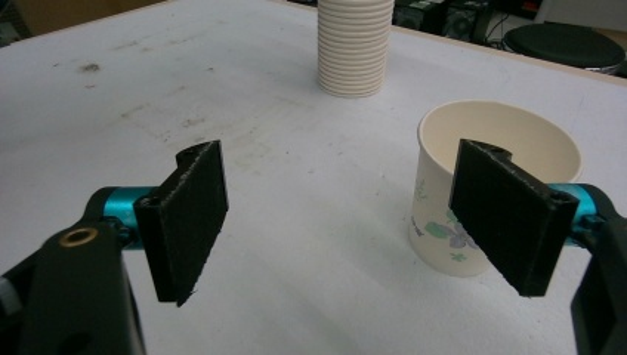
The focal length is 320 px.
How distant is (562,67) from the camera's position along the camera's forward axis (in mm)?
380

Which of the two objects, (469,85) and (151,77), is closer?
(469,85)

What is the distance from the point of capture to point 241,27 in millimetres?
496

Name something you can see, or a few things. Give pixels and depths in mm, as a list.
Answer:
- single cup (436, 201): 157 mm

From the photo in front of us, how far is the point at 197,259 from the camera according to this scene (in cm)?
8.4

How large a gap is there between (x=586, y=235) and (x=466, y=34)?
1.78 m

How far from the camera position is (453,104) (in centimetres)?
17.2

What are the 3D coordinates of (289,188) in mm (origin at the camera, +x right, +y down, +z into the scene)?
(-18, 9, 242)

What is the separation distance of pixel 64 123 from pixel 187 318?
0.26m

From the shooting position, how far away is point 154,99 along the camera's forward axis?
341 millimetres

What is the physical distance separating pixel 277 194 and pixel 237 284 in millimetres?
73

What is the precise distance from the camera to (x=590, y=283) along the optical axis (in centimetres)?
6.6

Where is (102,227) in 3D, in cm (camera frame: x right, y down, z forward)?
(-4.6, 1.1, 6.9)

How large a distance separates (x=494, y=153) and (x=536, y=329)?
0.422 ft

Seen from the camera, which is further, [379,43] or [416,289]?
[379,43]

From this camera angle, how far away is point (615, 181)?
24.0 cm

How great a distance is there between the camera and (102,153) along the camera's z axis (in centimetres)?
27.8
